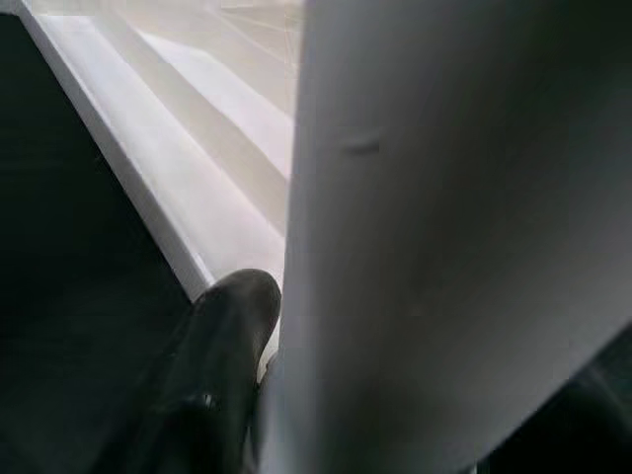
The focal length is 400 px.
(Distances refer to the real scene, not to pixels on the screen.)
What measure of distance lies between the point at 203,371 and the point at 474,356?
0.041 metres

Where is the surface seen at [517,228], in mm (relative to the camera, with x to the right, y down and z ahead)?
(27, -1, 52)

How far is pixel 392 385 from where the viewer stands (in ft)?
0.205

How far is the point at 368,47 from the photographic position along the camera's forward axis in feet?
0.150

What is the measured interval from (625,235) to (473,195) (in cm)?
2.4

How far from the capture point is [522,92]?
46 millimetres

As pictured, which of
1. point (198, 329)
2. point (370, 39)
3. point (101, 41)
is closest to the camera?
point (370, 39)

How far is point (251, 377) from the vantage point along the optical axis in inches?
2.71

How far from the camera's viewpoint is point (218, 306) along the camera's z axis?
73mm

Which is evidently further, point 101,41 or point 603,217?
point 101,41

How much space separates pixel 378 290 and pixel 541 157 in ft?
0.092

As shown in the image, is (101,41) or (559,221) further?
(101,41)

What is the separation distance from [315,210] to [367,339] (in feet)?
0.071

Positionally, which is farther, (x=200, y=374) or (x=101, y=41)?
(x=101, y=41)

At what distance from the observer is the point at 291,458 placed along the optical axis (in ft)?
0.222

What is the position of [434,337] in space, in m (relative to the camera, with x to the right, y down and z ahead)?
(0.018, 0.016, 0.059)

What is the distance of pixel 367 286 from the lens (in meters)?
0.061

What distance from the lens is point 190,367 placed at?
0.198ft

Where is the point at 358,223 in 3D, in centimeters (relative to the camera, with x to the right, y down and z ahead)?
(0.6, -0.1, 5.9)

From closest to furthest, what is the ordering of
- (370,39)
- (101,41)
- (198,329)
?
(370,39) < (198,329) < (101,41)

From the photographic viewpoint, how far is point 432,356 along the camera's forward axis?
0.198 feet

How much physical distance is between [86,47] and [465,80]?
0.845 ft
